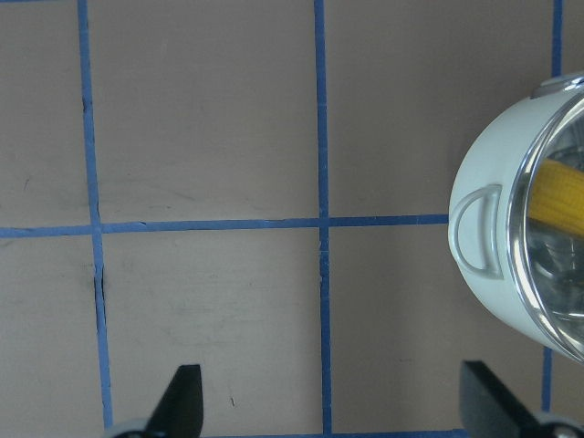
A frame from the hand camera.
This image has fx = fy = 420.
Give the straight-line distance between the yellow corn and the tool tip. Answer in cm. Answer in JSON.
Answer: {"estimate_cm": 28.6}
